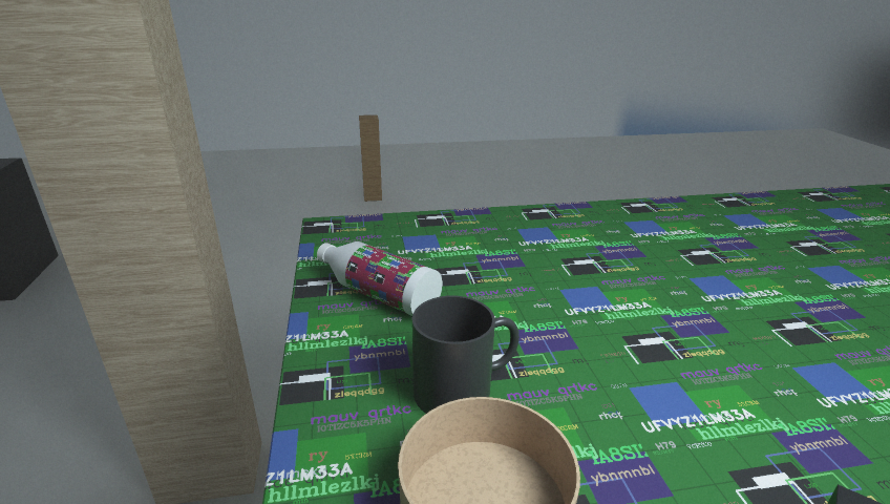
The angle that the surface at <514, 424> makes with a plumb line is 1 degree.
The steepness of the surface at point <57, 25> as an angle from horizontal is 90 degrees.
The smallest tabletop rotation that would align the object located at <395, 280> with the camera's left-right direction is 36 degrees.
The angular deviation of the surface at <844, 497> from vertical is 90 degrees.
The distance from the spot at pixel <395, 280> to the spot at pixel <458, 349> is 8.3 inches.
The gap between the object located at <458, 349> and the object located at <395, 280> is 3.5 inches.
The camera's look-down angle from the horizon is 28 degrees.
